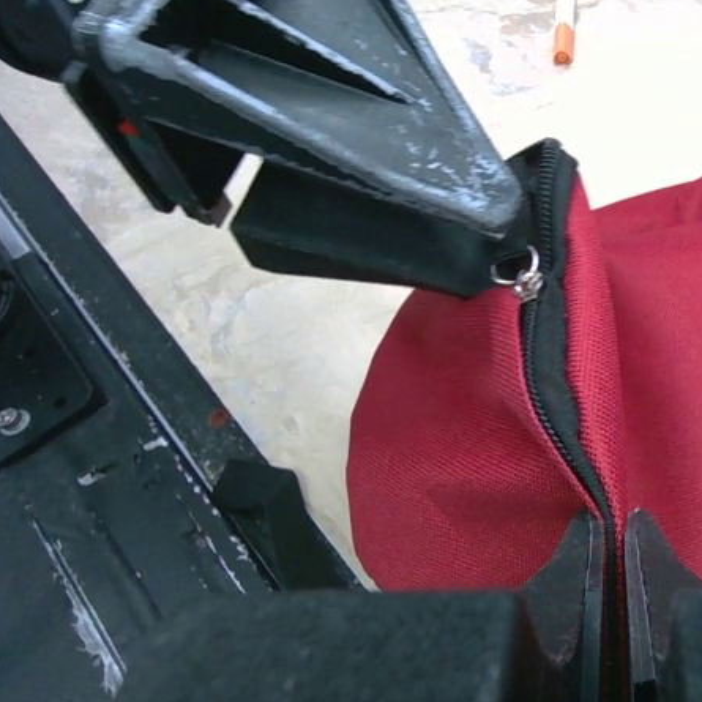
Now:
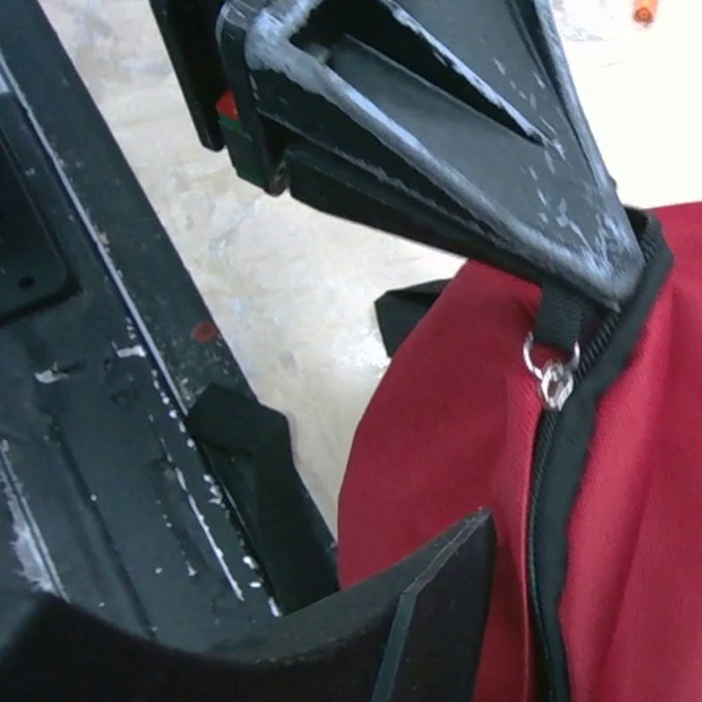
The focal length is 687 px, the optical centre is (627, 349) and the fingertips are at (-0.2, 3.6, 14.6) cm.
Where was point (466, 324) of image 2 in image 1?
[422, 325]
